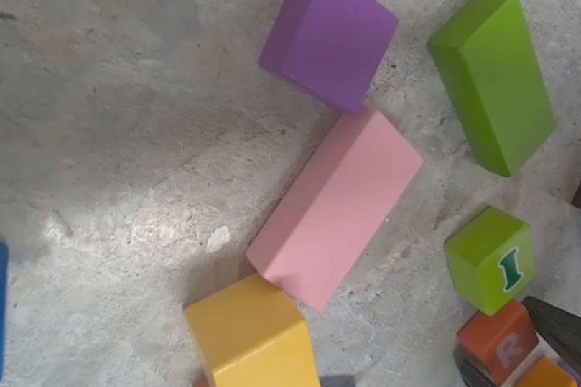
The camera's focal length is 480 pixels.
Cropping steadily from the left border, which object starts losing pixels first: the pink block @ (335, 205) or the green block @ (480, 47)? the pink block
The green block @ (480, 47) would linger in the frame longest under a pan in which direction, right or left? right
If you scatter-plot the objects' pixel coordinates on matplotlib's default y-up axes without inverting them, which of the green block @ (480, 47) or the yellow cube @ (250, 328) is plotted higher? the yellow cube
